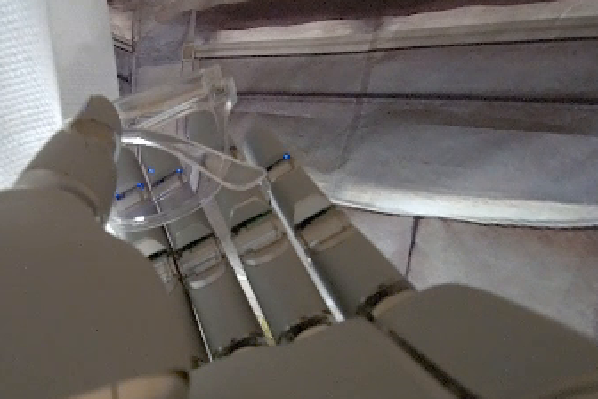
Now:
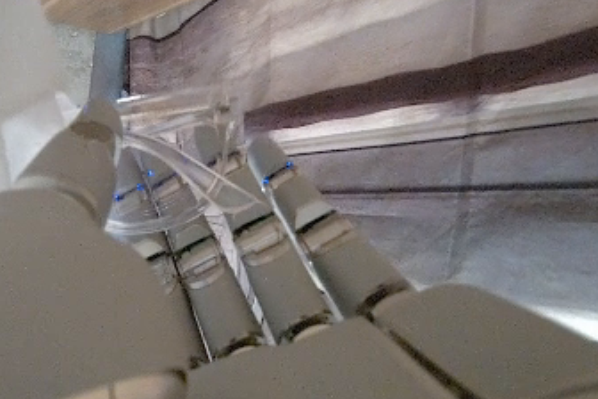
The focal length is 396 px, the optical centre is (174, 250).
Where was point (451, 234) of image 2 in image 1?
[346, 132]
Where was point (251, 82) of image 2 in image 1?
out of view
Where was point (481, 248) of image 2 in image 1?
[364, 144]
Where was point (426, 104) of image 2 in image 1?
[344, 19]
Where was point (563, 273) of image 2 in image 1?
[413, 163]
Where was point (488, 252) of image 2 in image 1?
[369, 147]
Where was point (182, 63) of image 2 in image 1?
out of view
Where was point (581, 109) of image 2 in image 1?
[446, 35]
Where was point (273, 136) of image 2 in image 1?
[219, 36]
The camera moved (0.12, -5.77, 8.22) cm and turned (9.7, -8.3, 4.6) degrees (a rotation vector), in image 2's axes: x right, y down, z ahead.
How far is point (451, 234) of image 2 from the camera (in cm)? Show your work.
In image 1: (346, 132)
Lens distortion: small, but non-square pixels can throw off triangulation
Depth by eye ≈ 39.6 cm
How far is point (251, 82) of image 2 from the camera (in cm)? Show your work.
In image 1: out of view, so can't triangulate
Depth by eye ≈ 59.1 cm
